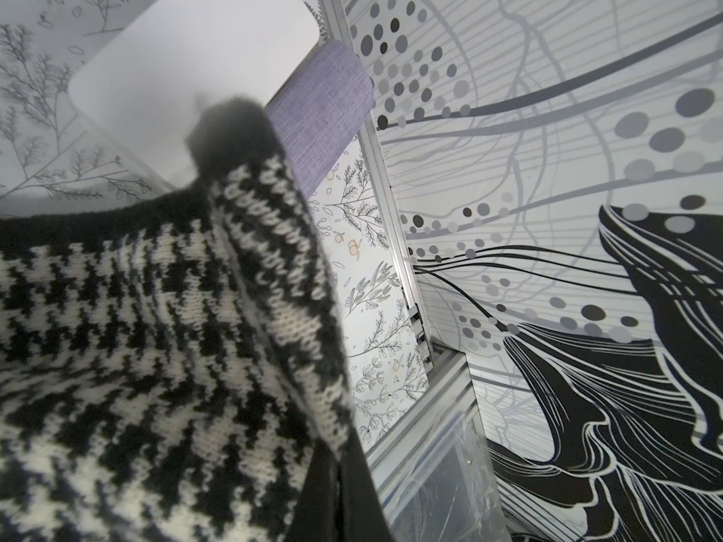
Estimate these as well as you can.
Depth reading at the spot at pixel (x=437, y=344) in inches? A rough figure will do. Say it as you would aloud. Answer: seventeen inches
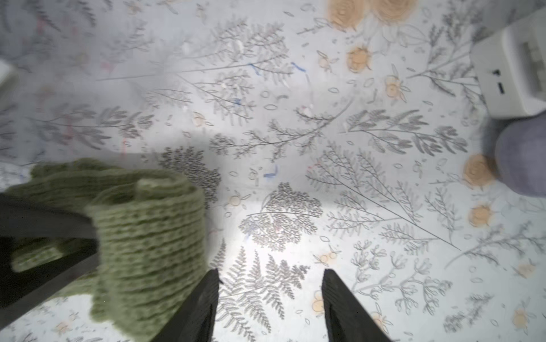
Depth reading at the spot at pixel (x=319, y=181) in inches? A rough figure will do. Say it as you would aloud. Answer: seven inches
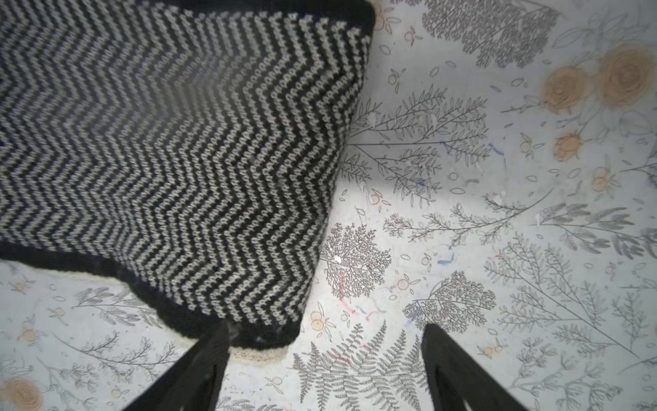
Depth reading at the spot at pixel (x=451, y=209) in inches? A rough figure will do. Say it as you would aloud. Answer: seven inches
